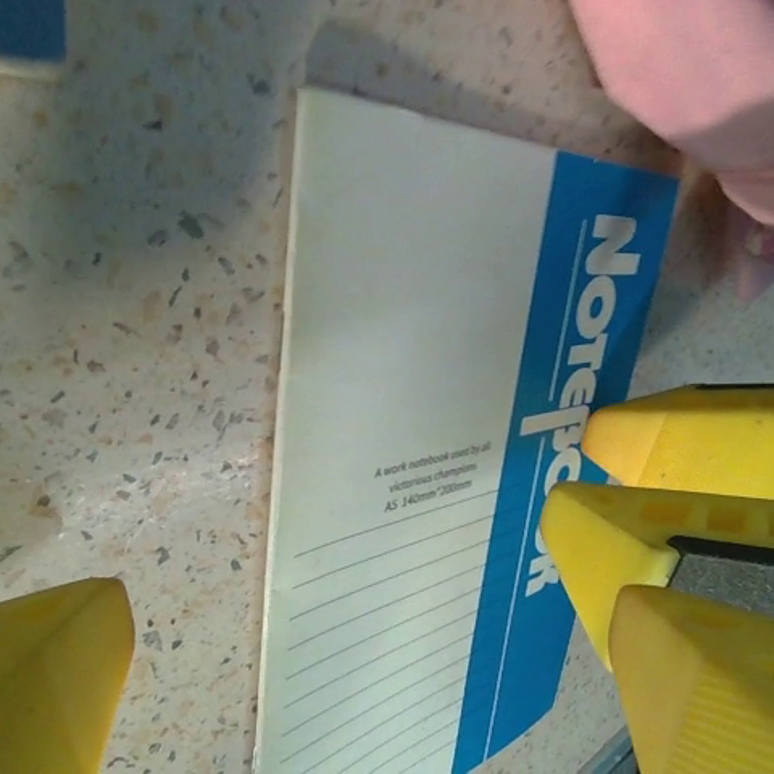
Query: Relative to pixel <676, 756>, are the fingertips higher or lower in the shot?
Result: Higher
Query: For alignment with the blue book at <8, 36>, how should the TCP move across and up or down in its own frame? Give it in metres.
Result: 0.046 m left / 0.077 m up
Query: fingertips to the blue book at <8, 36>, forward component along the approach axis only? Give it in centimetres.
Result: About 2.2 cm
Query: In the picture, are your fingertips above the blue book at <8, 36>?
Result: No
